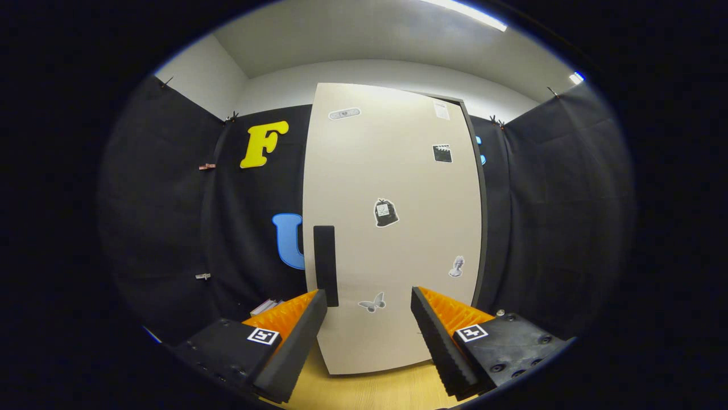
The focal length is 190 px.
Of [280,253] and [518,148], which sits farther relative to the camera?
[518,148]

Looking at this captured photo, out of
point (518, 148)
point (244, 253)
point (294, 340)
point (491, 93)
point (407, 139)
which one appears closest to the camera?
point (294, 340)

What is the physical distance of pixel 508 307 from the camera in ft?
2.543

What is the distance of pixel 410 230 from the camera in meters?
0.283

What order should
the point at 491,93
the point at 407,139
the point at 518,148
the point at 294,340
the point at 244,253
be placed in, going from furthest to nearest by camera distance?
the point at 491,93
the point at 518,148
the point at 244,253
the point at 407,139
the point at 294,340

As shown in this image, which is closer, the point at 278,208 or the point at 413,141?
the point at 413,141

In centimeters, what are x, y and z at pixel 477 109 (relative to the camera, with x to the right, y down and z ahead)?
(77.1, -84.0, 95.5)

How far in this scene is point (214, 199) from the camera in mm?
687

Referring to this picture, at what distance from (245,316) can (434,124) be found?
1103 millimetres

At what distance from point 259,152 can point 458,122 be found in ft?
2.812

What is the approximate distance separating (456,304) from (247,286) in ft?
2.873

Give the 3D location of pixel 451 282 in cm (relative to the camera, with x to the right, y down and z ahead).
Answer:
(15.2, 14.7, 29.7)

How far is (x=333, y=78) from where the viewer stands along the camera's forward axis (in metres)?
0.862

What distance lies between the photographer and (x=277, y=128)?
2.538 feet

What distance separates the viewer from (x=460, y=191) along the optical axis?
31.1 centimetres

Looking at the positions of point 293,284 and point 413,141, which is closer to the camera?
point 413,141

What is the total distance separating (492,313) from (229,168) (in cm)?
185.8

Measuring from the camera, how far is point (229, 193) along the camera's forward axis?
0.711 metres

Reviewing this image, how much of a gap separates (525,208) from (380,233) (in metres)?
1.061

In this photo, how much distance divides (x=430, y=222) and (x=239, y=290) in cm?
86.7

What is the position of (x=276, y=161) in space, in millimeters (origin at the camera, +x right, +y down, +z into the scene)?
(-424, -269, 756)

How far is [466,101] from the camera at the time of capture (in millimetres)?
958

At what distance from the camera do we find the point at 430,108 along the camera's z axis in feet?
1.039
